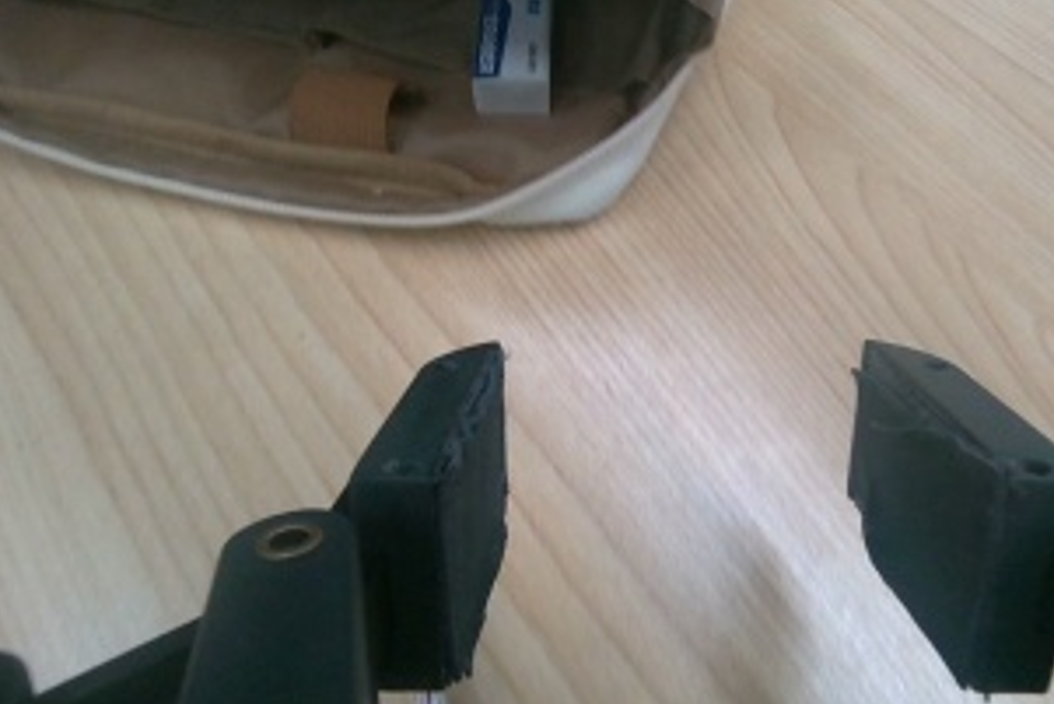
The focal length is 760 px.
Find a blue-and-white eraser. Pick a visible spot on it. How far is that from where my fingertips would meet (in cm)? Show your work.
Where the fingertips would meet: at (674, 415), depth ≈ 11.2 cm
Blue-and-white eraser: at (509, 64), depth ≈ 17.5 cm
Ahead = object depth − fingertip depth = 17.5 − 11.2 = 6.3 cm
Right of the fingertips ≈ -3.3 cm
Down from the fingertips ≈ -7.6 cm
Distance = √(ahead² + right² + down²) = √(6.3² + (-3.3)² + (-7.6)²) = 10.4 cm
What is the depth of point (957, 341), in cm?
16.2
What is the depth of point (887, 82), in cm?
19.6
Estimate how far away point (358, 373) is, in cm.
16.3
